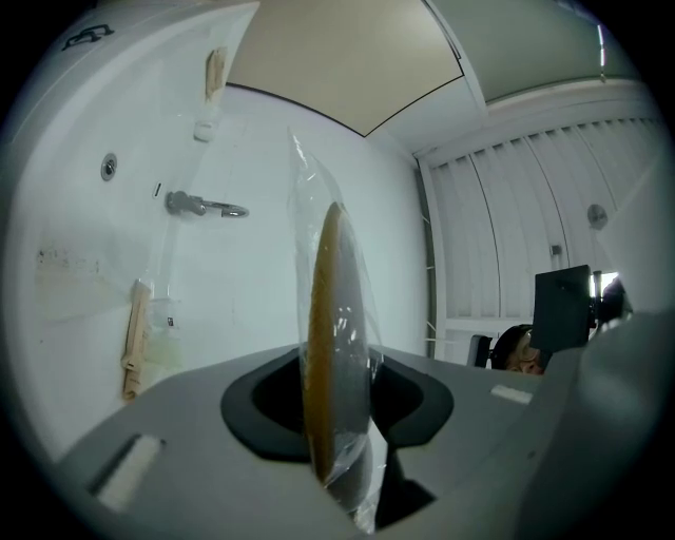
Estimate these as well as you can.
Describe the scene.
A grey gripper with a dark opening holds a flat brown and grey item wrapped in clear plastic. Behind it is a white surface with a chrome faucet and some light wooden items. On the right, part of a person's head shows near a dark panel, with a pale ridged wall behind.
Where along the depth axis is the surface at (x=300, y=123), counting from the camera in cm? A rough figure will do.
Its depth is about 71 cm.
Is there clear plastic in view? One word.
Yes
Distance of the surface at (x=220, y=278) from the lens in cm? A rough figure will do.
Around 46 cm.
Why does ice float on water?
Ice is less dense than liquid water because water expands as it freezes.
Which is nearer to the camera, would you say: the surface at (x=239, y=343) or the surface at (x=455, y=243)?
Pretty sure it's the surface at (x=239, y=343).
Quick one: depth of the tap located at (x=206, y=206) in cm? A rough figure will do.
It's about 40 cm away.
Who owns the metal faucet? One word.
Unknown
